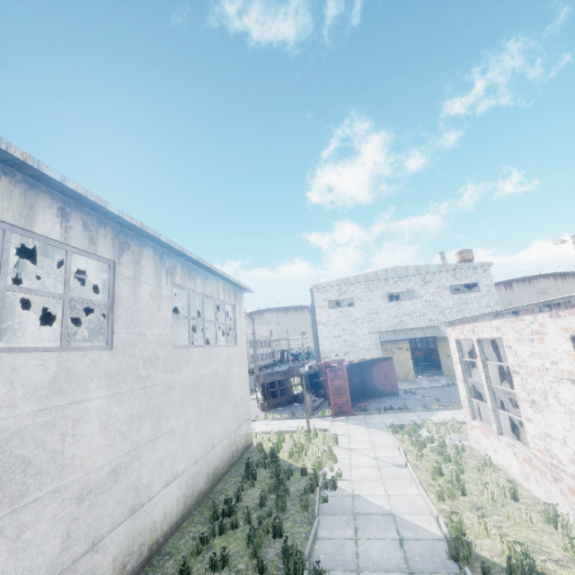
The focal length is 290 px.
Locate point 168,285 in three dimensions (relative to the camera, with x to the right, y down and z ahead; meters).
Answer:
(-3.73, -0.07, 9.01)

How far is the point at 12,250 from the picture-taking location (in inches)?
353

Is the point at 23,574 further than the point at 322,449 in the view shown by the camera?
No

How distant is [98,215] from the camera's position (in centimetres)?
660

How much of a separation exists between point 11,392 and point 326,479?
9285 mm

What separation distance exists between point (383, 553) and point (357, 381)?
17198 mm

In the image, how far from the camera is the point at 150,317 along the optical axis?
313 inches

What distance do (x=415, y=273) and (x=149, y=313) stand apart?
29.2 meters

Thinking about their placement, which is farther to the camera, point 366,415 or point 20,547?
point 366,415

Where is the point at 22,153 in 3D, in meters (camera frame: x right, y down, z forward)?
(-4.31, -2.18, 4.67)

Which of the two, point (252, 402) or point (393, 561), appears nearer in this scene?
point (393, 561)

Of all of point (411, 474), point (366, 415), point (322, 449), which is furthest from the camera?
point (366, 415)

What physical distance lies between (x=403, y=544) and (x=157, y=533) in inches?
232

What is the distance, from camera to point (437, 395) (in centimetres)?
2181

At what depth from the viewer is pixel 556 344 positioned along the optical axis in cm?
634

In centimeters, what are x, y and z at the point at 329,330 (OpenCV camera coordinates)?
(463, 473, 3189)

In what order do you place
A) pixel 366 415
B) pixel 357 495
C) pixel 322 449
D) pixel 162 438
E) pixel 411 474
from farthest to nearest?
1. pixel 366 415
2. pixel 322 449
3. pixel 411 474
4. pixel 357 495
5. pixel 162 438

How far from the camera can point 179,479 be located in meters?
8.25

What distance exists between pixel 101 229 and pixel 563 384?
10902mm

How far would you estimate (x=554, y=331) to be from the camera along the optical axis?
634cm

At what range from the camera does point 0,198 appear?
464 centimetres

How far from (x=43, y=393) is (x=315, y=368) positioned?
22.9 m

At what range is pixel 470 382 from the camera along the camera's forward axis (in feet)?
38.1
